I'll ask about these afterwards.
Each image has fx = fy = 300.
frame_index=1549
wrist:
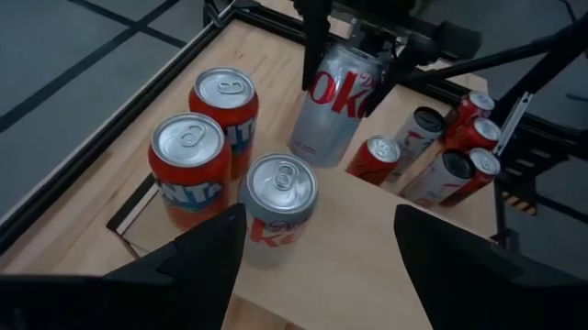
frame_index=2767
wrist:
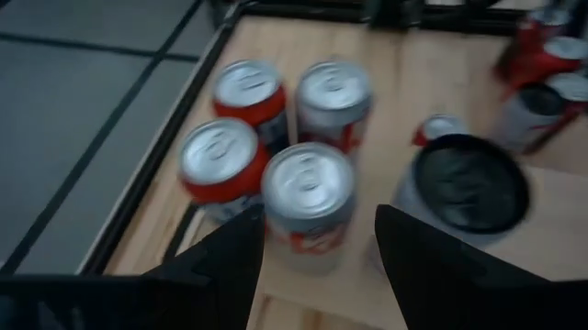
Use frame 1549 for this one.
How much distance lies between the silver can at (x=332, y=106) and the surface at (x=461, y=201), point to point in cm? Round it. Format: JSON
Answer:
{"estimate_cm": 41}
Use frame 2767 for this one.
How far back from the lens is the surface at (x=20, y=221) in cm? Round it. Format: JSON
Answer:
{"estimate_cm": 139}
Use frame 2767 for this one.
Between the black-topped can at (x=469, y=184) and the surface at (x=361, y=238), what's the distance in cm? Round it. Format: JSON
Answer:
{"estimate_cm": 16}
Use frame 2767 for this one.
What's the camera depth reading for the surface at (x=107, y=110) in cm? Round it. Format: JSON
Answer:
{"estimate_cm": 174}
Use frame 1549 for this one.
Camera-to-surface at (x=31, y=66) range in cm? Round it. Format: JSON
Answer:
{"estimate_cm": 156}
